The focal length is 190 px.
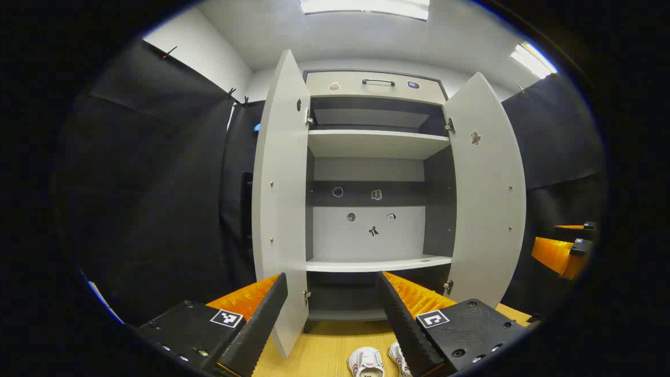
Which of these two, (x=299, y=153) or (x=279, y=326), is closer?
(x=279, y=326)

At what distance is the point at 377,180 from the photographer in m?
0.74

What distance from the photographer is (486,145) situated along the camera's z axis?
1.032 ft

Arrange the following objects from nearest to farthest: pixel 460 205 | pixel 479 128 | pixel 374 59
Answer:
pixel 479 128
pixel 460 205
pixel 374 59

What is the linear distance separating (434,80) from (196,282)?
1447 millimetres

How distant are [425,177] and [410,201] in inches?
5.47

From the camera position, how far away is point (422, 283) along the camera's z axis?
0.61m

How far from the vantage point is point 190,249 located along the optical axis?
0.59m

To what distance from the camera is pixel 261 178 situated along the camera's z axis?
232 millimetres

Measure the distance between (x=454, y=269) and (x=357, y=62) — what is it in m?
2.14

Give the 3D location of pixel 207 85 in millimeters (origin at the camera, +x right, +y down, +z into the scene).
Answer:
(-719, -675, 666)

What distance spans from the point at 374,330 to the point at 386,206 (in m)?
0.58

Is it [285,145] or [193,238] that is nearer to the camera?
[285,145]

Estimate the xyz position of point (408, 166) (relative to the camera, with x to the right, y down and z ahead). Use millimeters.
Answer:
(320, -112, 745)

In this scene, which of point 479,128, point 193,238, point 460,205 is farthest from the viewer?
point 193,238

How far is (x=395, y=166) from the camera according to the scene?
74.5cm

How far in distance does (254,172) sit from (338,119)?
0.55m

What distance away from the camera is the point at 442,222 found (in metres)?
0.55

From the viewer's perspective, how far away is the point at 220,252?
2.459ft

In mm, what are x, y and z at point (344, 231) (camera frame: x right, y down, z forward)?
(40, 201, 726)

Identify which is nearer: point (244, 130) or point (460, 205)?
point (460, 205)

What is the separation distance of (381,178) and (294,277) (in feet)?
1.83

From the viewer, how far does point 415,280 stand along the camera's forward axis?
685 millimetres
